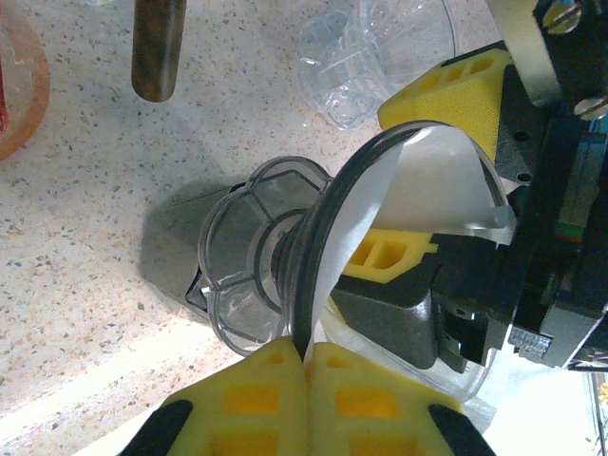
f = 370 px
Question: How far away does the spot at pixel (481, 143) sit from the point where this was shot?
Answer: 170 mm

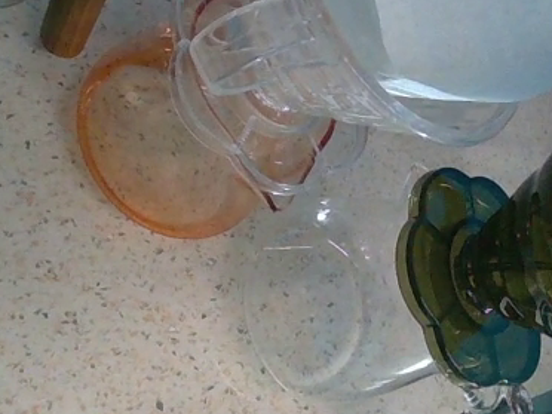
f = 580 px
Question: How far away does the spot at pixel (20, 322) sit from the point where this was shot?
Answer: 234 mm

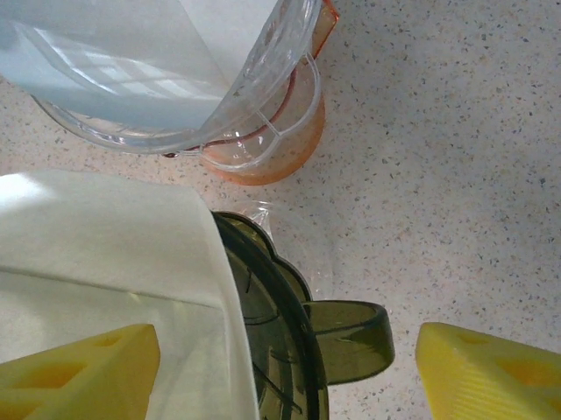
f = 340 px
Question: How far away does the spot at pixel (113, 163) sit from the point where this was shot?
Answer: 281 mm

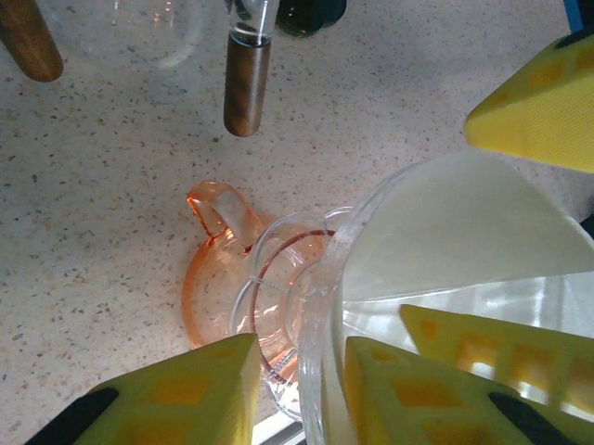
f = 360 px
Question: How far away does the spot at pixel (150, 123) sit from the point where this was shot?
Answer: 222 mm

